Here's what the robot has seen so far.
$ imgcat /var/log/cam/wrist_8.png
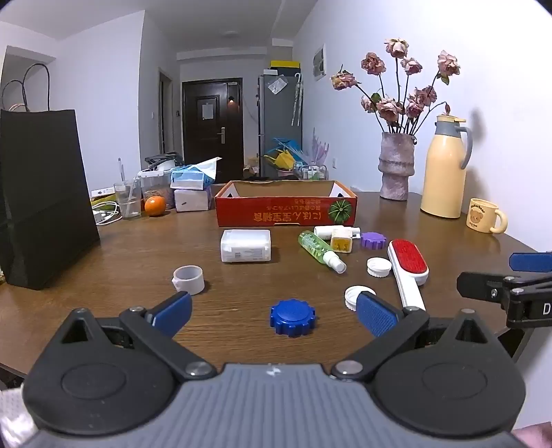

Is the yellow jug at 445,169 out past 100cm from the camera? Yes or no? No.
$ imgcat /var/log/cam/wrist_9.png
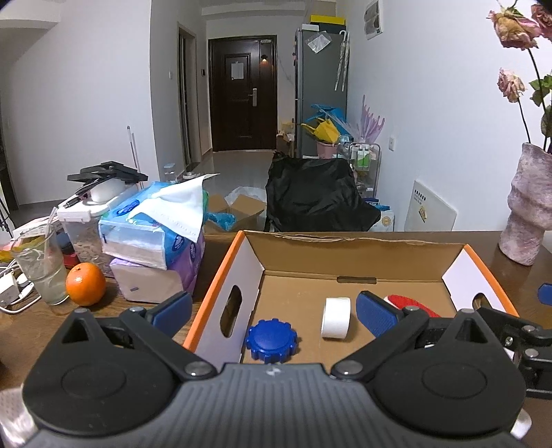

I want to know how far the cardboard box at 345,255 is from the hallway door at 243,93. 436.1cm.
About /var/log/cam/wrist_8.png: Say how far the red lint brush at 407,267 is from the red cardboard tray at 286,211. 30.8cm.
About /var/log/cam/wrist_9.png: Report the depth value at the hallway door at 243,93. 394.9cm.
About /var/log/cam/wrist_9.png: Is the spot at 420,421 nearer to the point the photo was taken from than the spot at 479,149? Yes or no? Yes.
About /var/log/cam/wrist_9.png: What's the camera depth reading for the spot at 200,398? 4.7cm.
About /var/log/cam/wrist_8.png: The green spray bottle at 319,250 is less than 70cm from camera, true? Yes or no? Yes.
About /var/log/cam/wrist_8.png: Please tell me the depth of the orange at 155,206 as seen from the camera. 67.7cm.
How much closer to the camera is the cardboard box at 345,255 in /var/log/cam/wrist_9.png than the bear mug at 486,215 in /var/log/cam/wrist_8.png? 19.2cm.
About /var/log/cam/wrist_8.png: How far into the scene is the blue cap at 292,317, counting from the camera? 27.5cm.
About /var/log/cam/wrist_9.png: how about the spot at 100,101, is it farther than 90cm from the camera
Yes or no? Yes.
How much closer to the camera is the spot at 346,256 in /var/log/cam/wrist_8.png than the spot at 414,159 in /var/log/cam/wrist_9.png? 84.4cm.
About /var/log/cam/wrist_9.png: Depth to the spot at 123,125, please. 211.2cm.
